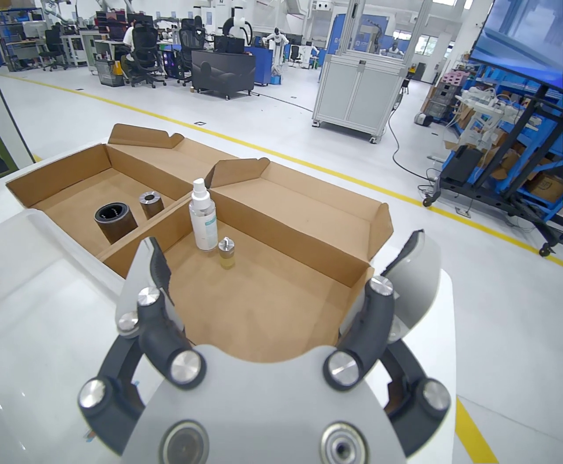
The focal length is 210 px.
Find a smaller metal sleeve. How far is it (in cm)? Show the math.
Pixel: (151, 203)
Endpoints: (142, 207), (161, 199)
Size in pixels = √((161 - 142)² + (207 - 199)²) = 21 px
Actual size ≈ 3.7 cm
Distance = focal length × actual size / size in pixels = 210 × 3.7 / 21 = 37.0 cm
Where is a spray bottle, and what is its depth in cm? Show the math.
Pixel: (202, 220)
Endpoints: (190, 216), (216, 213)
Size in pixels = √((216 - 190)² + (216 - 213)²) = 26 px
Actual size ≈ 4.0 cm
Distance = focal length × actual size / size in pixels = 210 × 4.0 / 26 = 32.3 cm
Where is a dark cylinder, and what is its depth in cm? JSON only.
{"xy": [113, 222], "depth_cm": 31.9}
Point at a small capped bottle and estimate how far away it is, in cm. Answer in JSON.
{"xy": [227, 255], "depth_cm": 34.3}
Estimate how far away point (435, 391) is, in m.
0.06
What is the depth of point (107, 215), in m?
0.33
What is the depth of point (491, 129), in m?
1.63
